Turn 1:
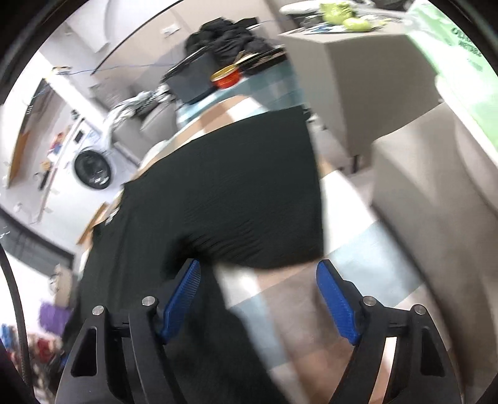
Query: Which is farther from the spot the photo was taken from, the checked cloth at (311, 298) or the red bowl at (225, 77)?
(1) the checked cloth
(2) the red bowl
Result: 2
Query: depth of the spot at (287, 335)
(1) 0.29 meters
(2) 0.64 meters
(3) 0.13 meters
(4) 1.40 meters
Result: 3
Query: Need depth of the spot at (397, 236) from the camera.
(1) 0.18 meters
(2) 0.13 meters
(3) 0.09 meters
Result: 2
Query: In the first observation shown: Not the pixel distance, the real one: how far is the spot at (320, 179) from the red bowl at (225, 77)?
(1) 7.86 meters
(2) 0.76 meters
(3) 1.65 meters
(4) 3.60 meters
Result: 2
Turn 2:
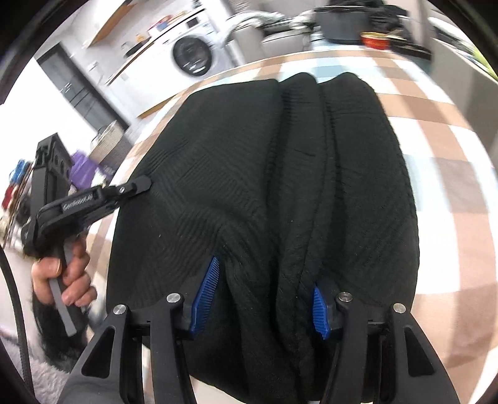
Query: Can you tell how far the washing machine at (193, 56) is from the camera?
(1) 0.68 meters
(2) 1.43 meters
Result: 2
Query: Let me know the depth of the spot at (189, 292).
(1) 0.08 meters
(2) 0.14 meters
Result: 1
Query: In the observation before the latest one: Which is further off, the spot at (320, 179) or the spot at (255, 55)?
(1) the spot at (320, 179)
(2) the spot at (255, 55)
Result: 2
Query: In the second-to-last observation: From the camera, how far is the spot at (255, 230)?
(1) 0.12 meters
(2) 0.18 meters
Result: 2
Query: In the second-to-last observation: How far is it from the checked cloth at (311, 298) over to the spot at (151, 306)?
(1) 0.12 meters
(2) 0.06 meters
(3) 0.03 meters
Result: 1
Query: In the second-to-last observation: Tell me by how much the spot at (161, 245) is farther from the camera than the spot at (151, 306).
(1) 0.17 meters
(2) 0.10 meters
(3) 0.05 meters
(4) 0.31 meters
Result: 1
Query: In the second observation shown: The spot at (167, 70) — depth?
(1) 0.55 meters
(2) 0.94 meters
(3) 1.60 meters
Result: 3
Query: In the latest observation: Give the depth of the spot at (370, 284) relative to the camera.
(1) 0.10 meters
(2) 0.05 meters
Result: 1
